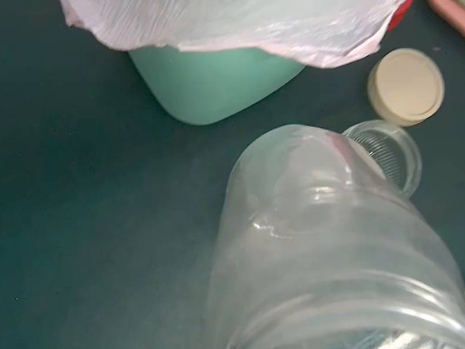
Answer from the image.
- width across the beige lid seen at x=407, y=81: 9 cm.
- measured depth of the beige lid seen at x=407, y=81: 43 cm.
